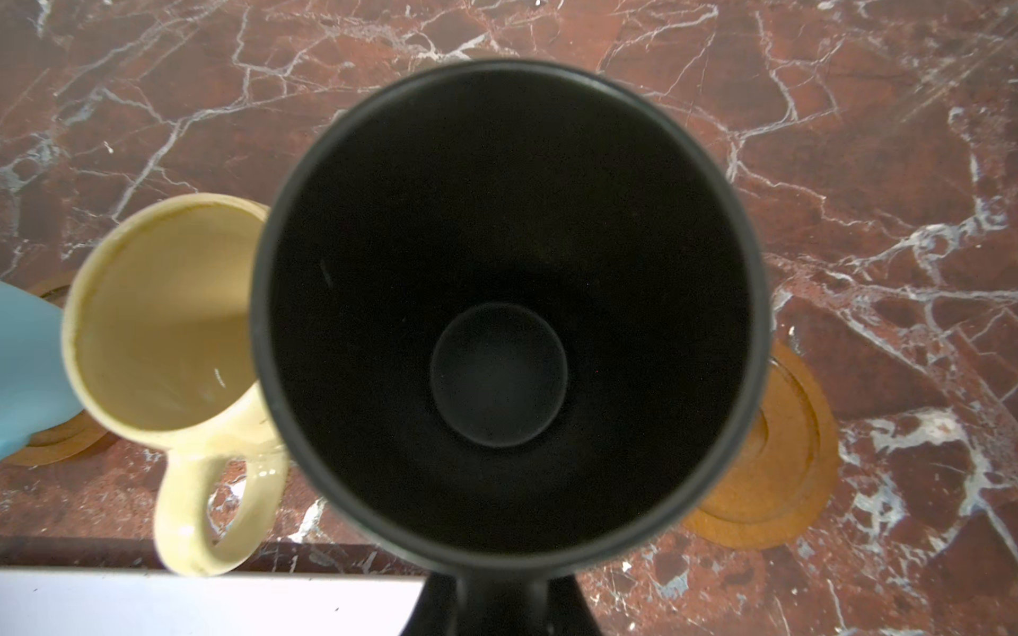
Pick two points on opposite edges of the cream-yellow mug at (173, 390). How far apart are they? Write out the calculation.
True size ≈ 12.8 cm
Opposite edges: (158, 203), (189, 574)
Size in pixels = √((189 − 158)² + (574 − 203)²) = 372 px
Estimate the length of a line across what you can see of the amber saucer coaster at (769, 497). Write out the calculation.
True size ≈ 9.3 cm
Opposite edges: (736, 547), (819, 387)
Size in pixels = √((819 − 736)² + (547 − 387)²) = 180 px
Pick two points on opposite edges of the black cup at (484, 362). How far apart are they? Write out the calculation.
True size ≈ 8.3 cm
Opposite edges: (307, 475), (738, 203)
Size in pixels = √((738 − 307)² + (475 − 203)²) = 510 px
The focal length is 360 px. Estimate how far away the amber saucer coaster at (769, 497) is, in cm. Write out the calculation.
Depth = focal length × true size ÷ size in pixels = 360 × 9.3 ÷ 180 = 18.6 cm
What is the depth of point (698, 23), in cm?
27.5
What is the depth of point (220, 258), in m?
0.165
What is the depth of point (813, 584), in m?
0.182
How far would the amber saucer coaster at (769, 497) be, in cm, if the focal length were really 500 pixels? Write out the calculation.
Depth = focal length × true size ÷ size in pixels = 500 × 9.3 ÷ 180 = 25.8 cm
